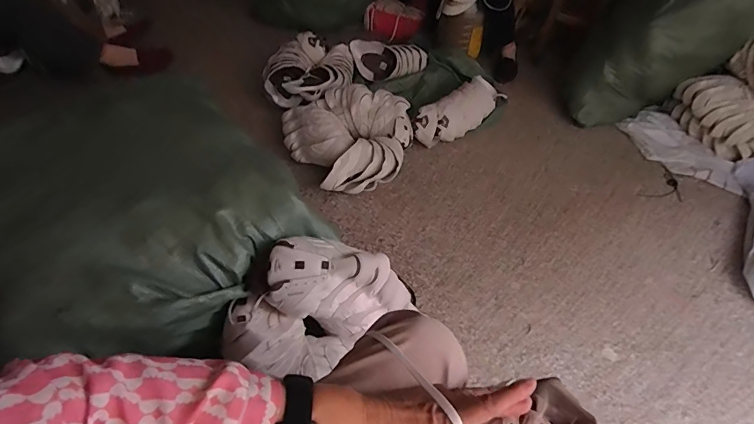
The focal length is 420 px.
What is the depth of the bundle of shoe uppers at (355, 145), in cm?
134.6
